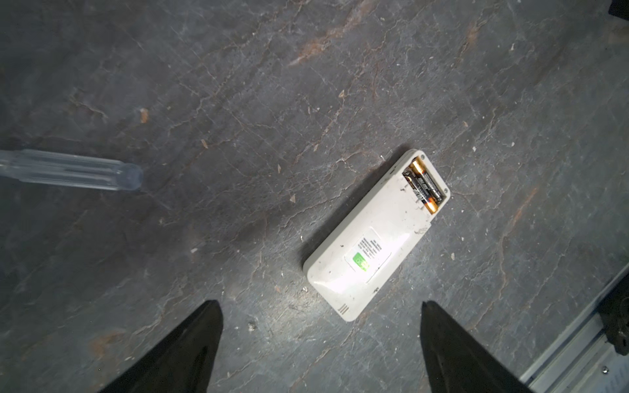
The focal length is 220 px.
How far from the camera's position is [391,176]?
177 millimetres

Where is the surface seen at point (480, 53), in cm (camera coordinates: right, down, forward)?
(16.1, -12.7, 21.8)

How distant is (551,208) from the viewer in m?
0.25

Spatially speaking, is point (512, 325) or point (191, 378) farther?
point (512, 325)

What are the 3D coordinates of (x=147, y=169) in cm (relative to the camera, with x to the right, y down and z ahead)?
(-11.3, -1.3, 14.5)

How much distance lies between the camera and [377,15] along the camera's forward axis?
18.8cm

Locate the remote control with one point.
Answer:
[371, 238]

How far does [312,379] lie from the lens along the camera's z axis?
0.581 ft

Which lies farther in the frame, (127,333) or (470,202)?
(470,202)

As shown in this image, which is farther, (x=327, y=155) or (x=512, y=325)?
(x=512, y=325)

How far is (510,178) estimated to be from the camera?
0.760 feet

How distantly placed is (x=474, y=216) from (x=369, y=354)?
0.523ft

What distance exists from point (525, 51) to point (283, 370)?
373 millimetres

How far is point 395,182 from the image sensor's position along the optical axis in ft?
0.58

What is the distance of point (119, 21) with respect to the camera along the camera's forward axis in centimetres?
14.0

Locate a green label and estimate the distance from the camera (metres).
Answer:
(361,262), 0.168 metres

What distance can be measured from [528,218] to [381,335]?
0.662ft

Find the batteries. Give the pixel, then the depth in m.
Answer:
[423, 186], 0.187 m

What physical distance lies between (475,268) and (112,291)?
302mm

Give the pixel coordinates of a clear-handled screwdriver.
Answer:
(68,170)

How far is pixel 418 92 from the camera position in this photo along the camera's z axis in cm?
20.0
